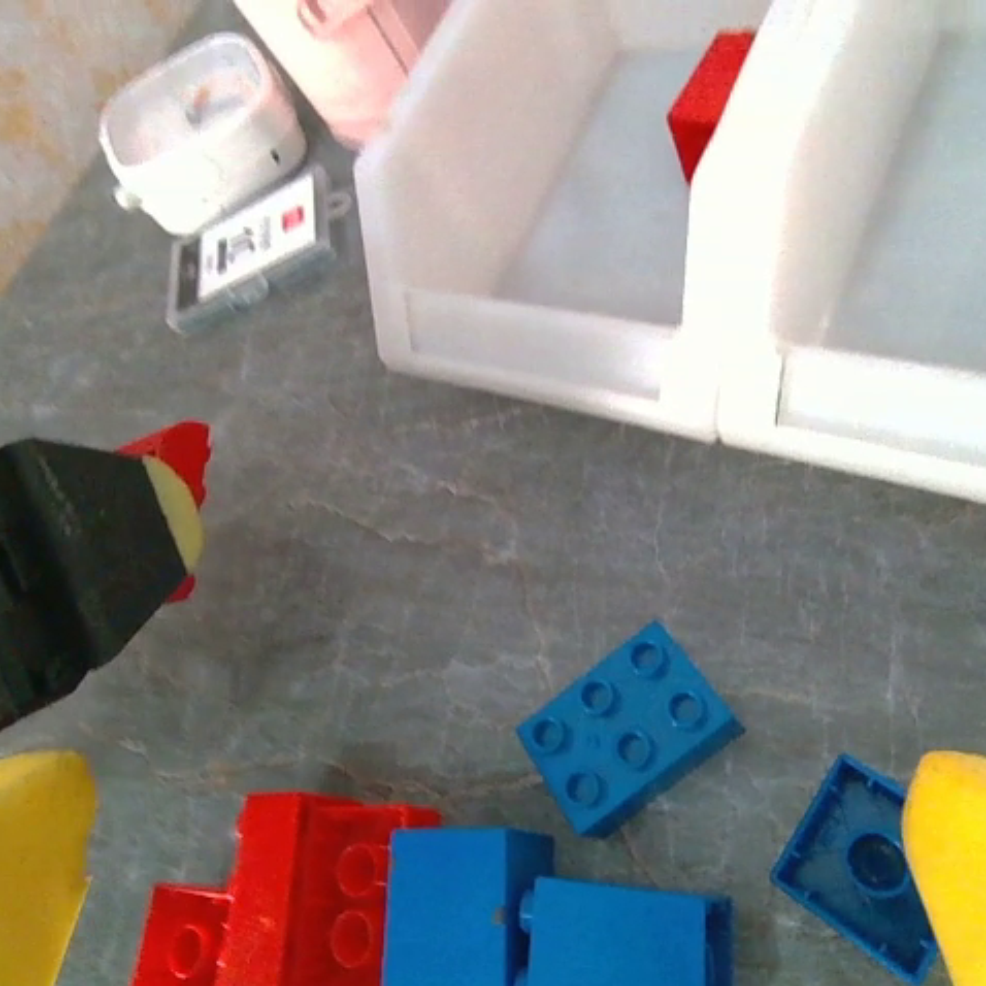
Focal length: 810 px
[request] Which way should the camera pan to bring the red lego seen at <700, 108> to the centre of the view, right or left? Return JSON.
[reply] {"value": "right"}
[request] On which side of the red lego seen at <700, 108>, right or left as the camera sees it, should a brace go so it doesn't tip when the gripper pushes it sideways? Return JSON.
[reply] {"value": "right"}
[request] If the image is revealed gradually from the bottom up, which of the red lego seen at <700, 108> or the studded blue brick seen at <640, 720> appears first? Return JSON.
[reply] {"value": "the studded blue brick"}
